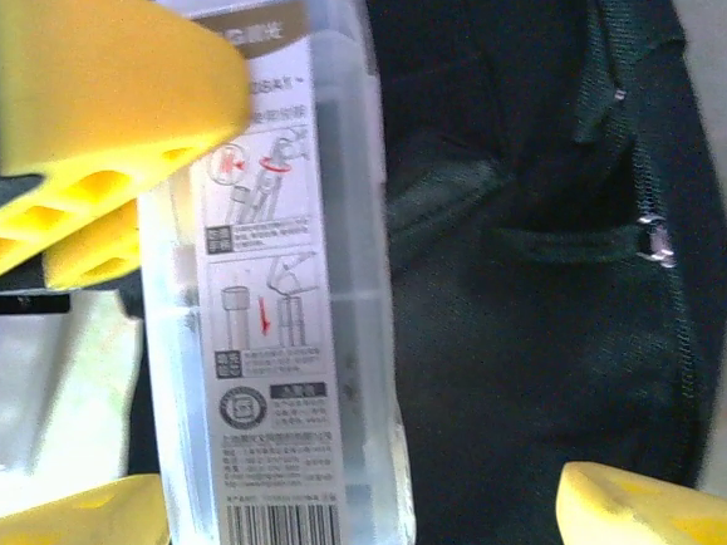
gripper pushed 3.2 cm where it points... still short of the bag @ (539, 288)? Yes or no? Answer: Yes.
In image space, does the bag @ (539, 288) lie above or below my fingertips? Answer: Above.
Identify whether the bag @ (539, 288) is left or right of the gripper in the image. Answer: Right.
